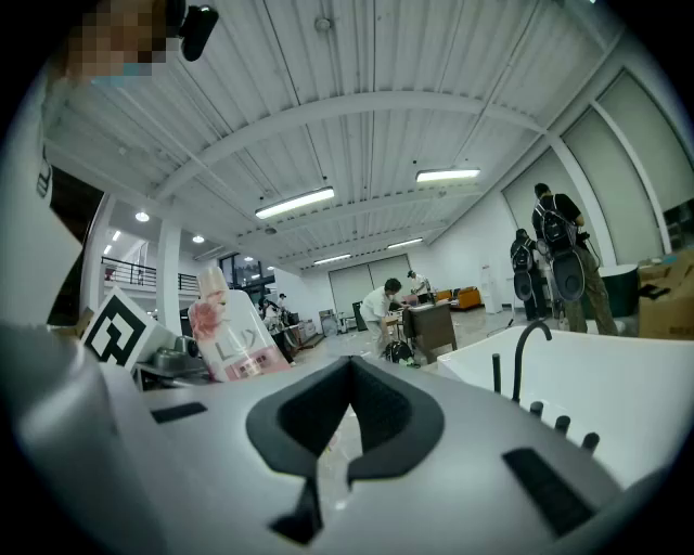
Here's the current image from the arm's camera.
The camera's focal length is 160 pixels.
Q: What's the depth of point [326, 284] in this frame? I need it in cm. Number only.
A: 538.4
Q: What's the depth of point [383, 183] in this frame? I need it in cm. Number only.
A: 265.4
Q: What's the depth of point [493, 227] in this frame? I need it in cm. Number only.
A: 309.7
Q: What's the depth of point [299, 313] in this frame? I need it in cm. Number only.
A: 529.5
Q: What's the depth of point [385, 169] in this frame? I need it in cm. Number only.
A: 230.7
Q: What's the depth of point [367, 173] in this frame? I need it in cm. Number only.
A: 233.6
